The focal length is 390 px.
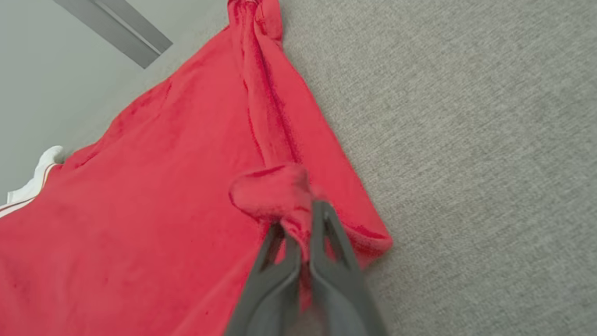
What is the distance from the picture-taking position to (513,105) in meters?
0.160

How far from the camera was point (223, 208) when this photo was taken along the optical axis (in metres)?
0.214

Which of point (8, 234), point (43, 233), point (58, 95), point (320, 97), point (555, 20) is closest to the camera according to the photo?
point (555, 20)

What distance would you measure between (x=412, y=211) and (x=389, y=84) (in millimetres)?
70

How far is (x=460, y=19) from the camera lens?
19.4 cm

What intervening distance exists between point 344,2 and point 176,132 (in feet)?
0.471

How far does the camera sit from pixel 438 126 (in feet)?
0.568

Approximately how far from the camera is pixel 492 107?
164 millimetres

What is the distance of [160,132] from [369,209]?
180mm

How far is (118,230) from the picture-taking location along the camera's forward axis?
25.4 centimetres

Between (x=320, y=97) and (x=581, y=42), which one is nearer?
(x=581, y=42)

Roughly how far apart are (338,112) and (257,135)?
0.146 ft

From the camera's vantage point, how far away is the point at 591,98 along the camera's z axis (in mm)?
146

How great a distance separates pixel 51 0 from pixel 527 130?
28.09 inches

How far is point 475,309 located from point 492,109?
0.082 meters

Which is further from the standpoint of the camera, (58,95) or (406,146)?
(58,95)

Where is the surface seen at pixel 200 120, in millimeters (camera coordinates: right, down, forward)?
(-68, -32, 266)

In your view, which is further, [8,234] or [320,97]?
[8,234]

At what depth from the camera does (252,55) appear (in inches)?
9.63

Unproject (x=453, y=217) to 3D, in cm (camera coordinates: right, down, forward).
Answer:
(6.1, 2.0, 15.3)

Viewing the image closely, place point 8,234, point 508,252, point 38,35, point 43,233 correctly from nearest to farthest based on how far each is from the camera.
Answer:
point 508,252 → point 43,233 → point 8,234 → point 38,35

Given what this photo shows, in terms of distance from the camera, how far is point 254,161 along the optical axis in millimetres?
217

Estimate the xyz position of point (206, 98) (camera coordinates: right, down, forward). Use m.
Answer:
(-0.065, -0.049, 0.275)
